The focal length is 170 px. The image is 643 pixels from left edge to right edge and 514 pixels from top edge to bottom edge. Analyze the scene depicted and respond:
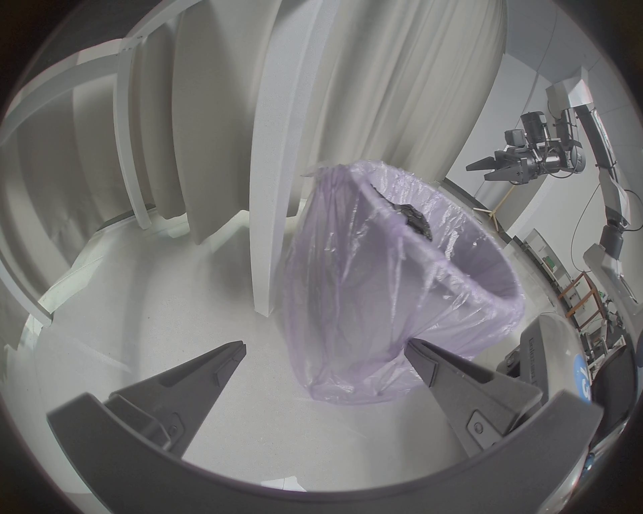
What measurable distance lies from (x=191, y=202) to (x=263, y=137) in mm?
243

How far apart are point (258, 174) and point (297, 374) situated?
26.0 cm

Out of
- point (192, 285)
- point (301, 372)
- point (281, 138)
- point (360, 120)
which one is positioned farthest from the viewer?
point (360, 120)

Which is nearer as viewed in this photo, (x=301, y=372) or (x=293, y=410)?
(x=293, y=410)

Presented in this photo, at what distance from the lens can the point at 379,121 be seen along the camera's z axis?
40.3 centimetres

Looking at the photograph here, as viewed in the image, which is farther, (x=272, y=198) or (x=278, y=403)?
(x=278, y=403)

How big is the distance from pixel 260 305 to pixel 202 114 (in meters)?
0.30

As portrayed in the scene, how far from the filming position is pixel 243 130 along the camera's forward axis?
0.27 metres

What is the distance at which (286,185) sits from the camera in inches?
5.22

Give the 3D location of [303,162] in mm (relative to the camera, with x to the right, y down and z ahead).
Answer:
(-37, -211, 355)

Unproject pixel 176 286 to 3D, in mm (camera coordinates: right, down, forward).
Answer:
(-260, 53, 258)

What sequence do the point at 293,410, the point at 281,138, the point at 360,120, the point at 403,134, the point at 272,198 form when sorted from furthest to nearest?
the point at 403,134 → the point at 360,120 → the point at 293,410 → the point at 272,198 → the point at 281,138

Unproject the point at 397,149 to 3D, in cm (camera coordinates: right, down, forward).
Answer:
(35.2, -49.5, 67.1)

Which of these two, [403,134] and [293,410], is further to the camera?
[403,134]

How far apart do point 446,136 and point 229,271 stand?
1.48m

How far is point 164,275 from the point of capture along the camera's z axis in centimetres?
26.2

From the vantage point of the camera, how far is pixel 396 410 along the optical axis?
0.21 meters

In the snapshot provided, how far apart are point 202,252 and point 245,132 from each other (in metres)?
0.26

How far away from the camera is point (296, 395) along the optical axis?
0.674 ft

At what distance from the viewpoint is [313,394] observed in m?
0.21

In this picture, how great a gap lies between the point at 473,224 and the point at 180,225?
589 mm

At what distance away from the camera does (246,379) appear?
20.2 centimetres

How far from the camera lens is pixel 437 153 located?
999mm
